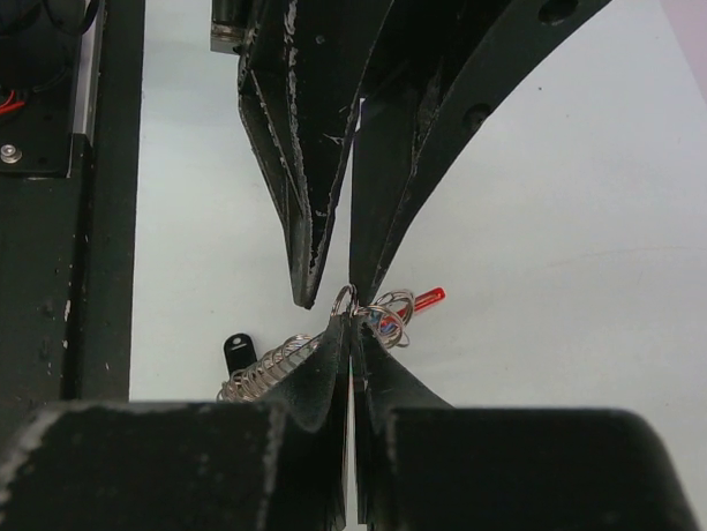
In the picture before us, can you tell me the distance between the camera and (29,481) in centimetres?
3.1

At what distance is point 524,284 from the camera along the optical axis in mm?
435

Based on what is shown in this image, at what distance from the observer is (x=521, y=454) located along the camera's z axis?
0.032 m

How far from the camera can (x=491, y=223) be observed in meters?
0.452

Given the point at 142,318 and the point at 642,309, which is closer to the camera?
the point at 142,318

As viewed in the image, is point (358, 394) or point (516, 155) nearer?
point (358, 394)

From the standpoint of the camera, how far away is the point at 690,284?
489mm

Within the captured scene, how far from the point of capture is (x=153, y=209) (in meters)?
0.366

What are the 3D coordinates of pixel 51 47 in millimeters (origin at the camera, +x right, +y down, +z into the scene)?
(-236, -170, 352)

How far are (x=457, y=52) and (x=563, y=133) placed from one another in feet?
1.569

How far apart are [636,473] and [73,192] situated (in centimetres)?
40.2

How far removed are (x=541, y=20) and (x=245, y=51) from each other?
9.0 centimetres

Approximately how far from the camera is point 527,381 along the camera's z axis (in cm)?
39.6

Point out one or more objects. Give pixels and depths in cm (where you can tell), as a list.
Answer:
- blue key (384,322)
- keyring (346,298)
- red segment (429,296): 40.3 cm

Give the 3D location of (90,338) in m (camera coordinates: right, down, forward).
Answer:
(-0.189, 0.053, 0.320)

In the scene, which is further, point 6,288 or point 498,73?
point 6,288

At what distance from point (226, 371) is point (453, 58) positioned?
0.932 feet

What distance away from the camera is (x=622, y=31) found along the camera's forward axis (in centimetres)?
62.6
